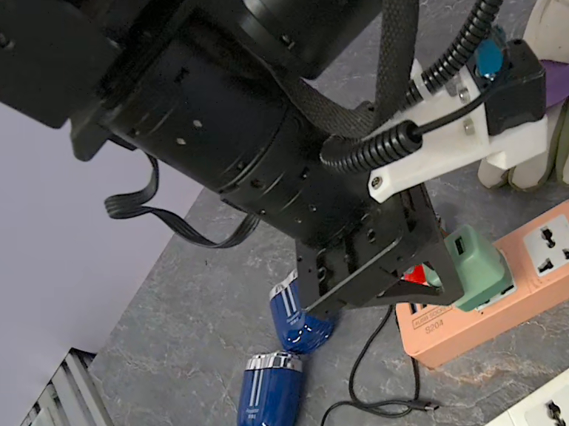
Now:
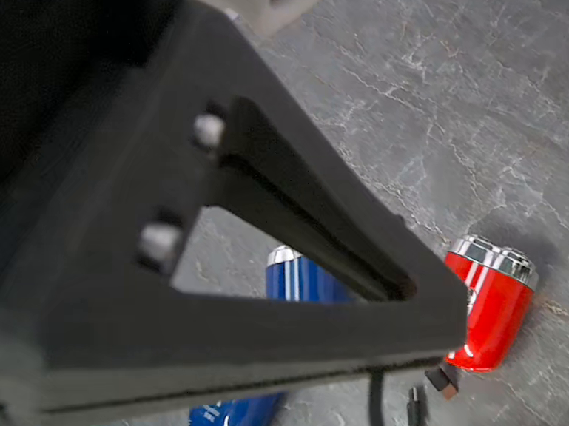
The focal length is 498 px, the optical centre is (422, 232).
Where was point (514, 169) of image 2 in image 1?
hidden
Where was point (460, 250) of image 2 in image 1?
hidden
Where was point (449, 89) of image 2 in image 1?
hidden
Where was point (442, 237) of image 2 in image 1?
hidden
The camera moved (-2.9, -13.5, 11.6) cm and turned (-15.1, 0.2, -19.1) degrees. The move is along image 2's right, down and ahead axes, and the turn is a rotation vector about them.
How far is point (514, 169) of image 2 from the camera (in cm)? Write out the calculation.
Same point in image 1: hidden, so can't triangulate
Depth ~ 33.7 cm
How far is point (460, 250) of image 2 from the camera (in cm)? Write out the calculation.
Same point in image 1: hidden, so can't triangulate
Depth ~ 29.5 cm
